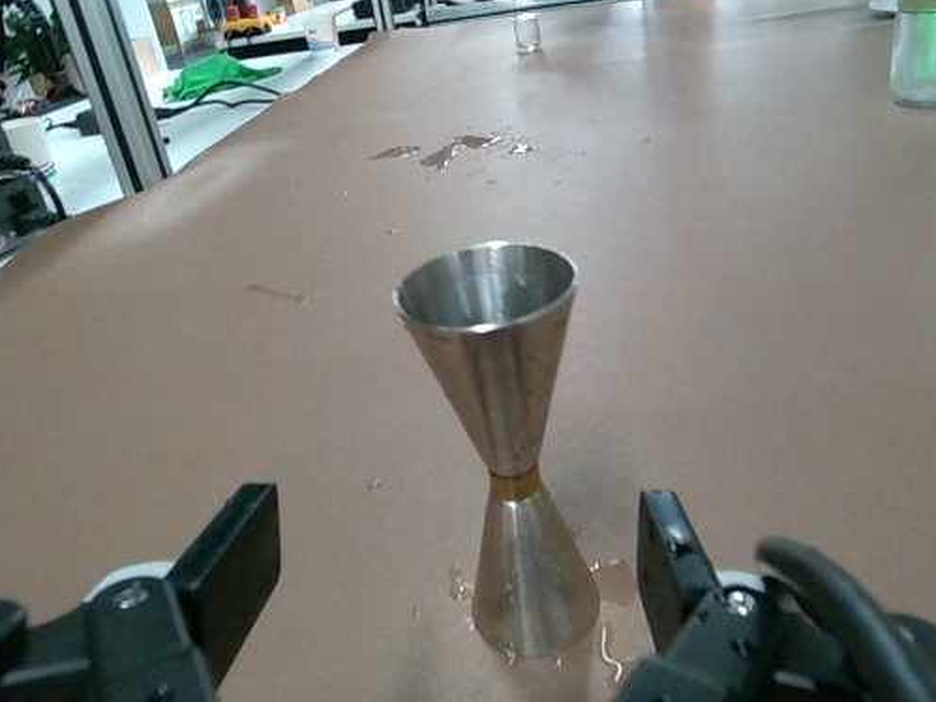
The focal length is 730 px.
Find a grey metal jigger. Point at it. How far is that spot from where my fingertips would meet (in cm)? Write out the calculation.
Where the fingertips would meet: at (457, 534), depth ≈ 16.4 cm
Grey metal jigger: at (486, 308), depth ≈ 20.2 cm
Ahead = object depth − fingertip depth = 20.2 − 16.4 = 3.8 cm
Right of the fingertips ≈ 0.6 cm
Down from the fingertips ≈ -4.9 cm
Straight-line distance = √(ahead² + right² + down²) = √(3.8² + 0.6² + (-4.9)²) = 6.2 cm
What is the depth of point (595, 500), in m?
0.273
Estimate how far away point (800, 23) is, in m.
1.145
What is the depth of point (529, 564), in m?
0.216
